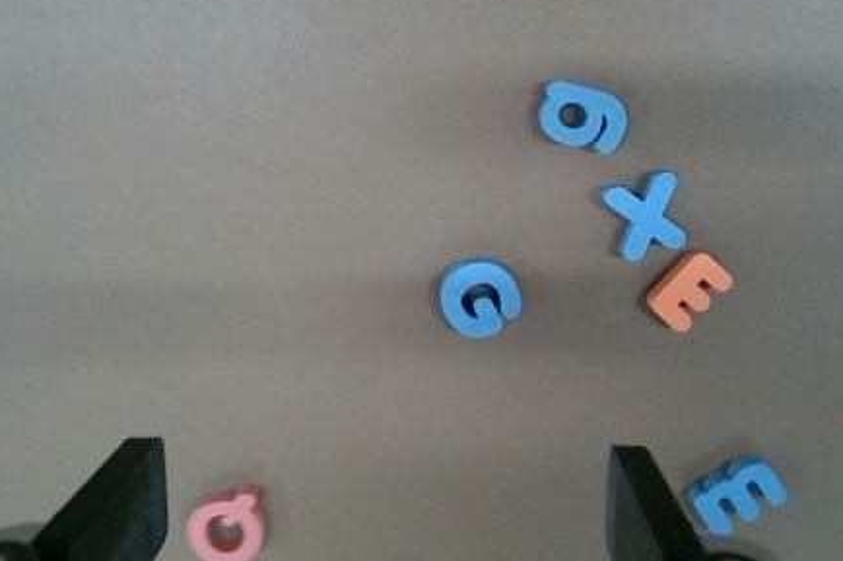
<question>Find the left/right offset of the blue foam letter at pixel [605, 125] relative to the tips of the gripper. Measure in meters. Use signs: + is right.</question>
<answer>+0.077</answer>
<question>how far in front of the tool tip is the blue foam letter at pixel [605, 125], along the approach
Measure in meters.</question>
<answer>0.141</answer>
